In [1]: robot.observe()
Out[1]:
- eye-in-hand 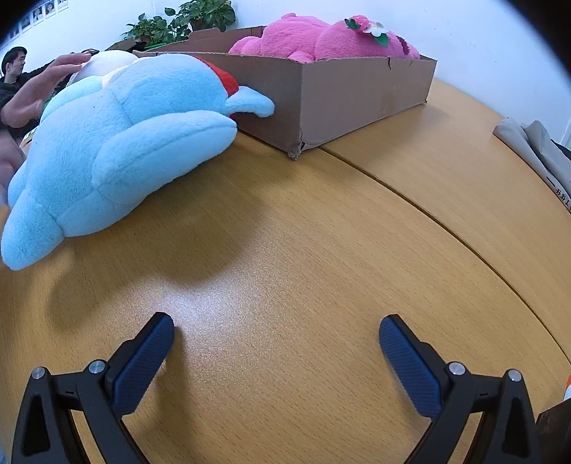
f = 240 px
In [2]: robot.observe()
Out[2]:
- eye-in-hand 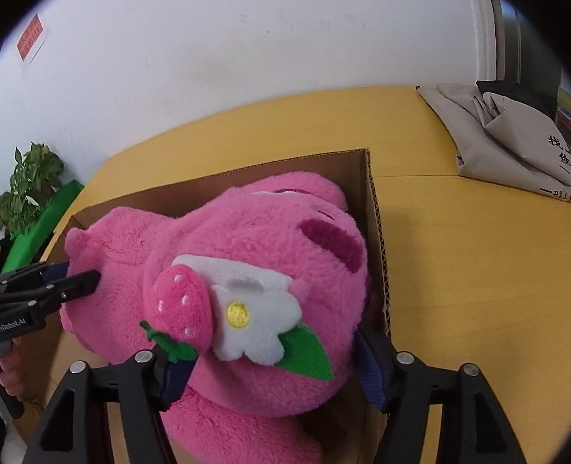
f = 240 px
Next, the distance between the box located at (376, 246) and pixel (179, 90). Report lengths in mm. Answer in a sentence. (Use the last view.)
The distance from the box located at (376, 246) to pixel (179, 90) is 710mm.
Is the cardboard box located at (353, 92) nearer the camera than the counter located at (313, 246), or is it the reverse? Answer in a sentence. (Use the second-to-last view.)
The cardboard box located at (353, 92) and the counter located at (313, 246) differ in depth, and the closer of them is the counter.
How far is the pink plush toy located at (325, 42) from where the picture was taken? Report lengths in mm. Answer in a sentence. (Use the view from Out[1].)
Relative to the camera, the pink plush toy located at (325, 42) sits at a depth of 259mm.
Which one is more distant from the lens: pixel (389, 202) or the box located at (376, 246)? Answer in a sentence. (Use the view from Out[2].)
Comparing pixel (389, 202) with the box located at (376, 246), the object at greater depth is pixel (389, 202).
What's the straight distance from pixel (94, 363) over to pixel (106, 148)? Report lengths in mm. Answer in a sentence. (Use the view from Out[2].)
Taking depth into account, pixel (94, 363) and pixel (106, 148) are 885mm apart.
